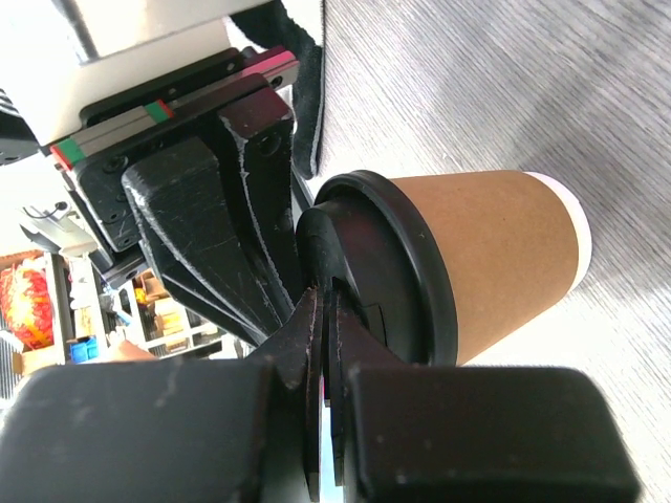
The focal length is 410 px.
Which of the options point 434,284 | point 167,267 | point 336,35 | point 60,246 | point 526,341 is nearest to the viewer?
point 434,284

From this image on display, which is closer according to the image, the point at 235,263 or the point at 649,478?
the point at 235,263

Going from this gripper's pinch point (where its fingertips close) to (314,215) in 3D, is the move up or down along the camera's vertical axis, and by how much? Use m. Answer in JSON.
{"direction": "up", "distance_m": 0.031}

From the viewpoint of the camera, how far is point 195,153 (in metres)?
0.108

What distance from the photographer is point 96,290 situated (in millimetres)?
3676

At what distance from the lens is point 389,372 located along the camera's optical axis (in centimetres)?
3.4

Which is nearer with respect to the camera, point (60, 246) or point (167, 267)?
point (167, 267)

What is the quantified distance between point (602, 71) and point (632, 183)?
1.65 inches

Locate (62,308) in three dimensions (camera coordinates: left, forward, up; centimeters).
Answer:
(238.9, 353.5, -50.0)

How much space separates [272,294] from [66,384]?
120mm

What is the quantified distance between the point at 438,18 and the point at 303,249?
0.143 meters

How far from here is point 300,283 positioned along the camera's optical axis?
0.159m

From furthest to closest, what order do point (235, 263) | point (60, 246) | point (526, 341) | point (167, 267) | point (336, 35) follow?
point (60, 246), point (336, 35), point (526, 341), point (167, 267), point (235, 263)

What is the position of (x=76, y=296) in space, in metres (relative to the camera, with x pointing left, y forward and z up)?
(2.339, 3.644, -0.402)

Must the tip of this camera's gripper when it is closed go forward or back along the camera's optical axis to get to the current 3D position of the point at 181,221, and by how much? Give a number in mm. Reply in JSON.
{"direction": "back", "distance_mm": 34}

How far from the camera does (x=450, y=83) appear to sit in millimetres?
214

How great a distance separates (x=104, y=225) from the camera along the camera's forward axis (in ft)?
0.395

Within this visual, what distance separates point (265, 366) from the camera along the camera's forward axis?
3.7 centimetres

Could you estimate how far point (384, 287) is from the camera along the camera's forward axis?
0.121m

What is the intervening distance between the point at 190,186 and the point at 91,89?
3.2 cm

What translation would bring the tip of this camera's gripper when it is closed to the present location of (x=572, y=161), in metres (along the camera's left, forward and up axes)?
(-0.098, 0.015, 0.054)

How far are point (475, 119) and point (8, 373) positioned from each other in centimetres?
421.4

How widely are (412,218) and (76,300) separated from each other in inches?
167.48

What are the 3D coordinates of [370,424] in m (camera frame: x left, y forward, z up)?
(-0.003, 0.032, -0.014)

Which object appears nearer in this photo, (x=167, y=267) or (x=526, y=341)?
(x=167, y=267)

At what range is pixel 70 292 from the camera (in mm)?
3689

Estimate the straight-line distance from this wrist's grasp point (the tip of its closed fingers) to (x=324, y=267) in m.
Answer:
0.012
